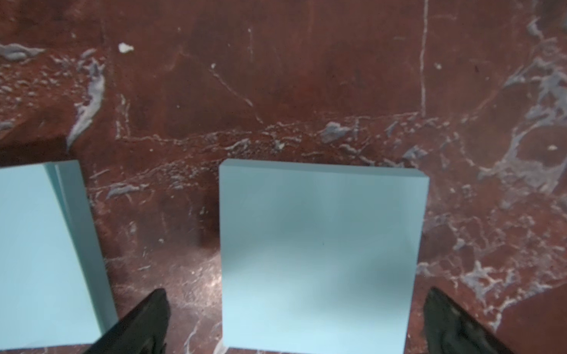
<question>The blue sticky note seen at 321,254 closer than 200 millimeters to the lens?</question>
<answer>Yes.</answer>
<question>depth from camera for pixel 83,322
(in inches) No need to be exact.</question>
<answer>5 inches from the camera.</answer>
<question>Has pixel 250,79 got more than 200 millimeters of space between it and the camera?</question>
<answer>No.</answer>
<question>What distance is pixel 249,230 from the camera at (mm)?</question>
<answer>It's 102 millimeters away.</answer>
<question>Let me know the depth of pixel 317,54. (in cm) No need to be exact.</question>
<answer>Around 9 centimeters.</answer>
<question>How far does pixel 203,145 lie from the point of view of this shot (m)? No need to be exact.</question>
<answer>That's 0.11 meters.</answer>
